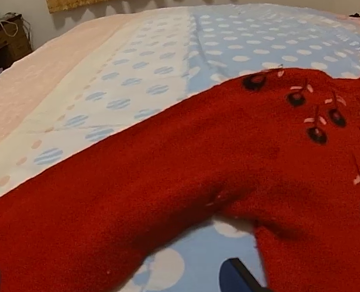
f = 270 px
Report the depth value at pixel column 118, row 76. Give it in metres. 0.404
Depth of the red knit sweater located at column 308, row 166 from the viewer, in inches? 7.4
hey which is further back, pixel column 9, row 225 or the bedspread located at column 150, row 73 bedspread located at column 150, row 73
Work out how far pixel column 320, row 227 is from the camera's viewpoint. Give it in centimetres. 14.0
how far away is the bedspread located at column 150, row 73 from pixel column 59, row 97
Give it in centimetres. 14.6
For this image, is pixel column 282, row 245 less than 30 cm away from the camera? Yes
